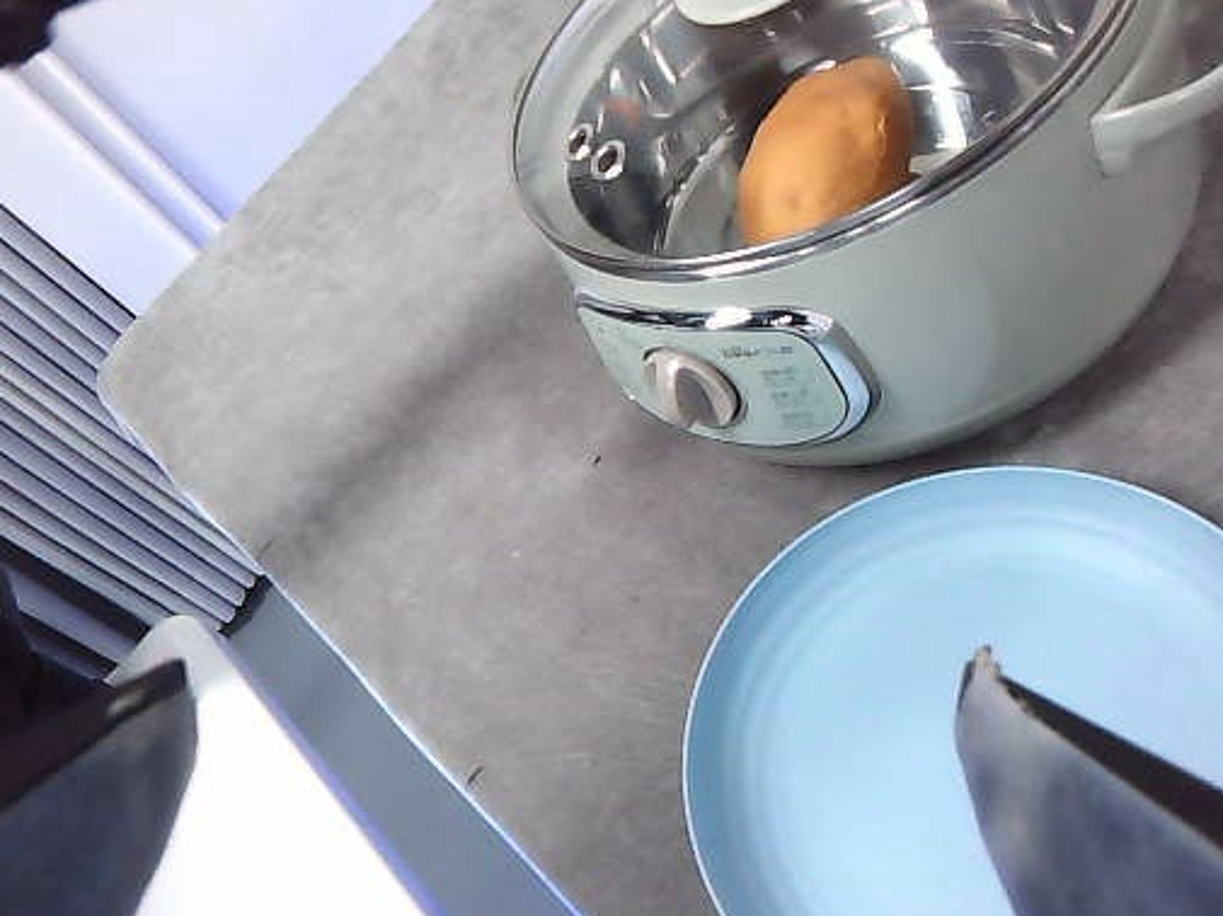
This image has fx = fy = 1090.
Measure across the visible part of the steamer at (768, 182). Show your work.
Real size: about 24.7 cm
Edge pixels: (514, 182), (1199, 182)
Size in the image = 1199 - 514 = 685 px
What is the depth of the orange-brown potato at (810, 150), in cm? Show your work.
Real size: about 7.1 cm
Edge pixels: (737, 185), (908, 106)
Size in the image = sqrt((908 - 737)^2 + (185 - 106)^2) = 188 px
Distance from the camera = focal length * real size / size in the image = 1090 * 7.1 / 188 = 41.2 cm
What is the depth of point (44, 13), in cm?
33.0
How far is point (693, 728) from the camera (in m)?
0.40
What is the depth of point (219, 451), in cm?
68.8
